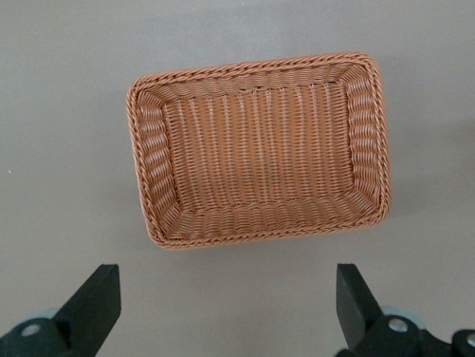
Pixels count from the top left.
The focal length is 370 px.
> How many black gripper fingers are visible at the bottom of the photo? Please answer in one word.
Two
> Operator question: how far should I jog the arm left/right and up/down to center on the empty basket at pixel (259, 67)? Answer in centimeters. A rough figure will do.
Right 2 centimeters and up 12 centimeters
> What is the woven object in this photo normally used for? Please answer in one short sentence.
It is normally used for holding or storing items.
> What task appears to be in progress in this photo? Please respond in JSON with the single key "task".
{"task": "positioning an open gripper near a woven basket"}
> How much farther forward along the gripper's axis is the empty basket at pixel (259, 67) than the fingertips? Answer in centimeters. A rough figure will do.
32 centimeters
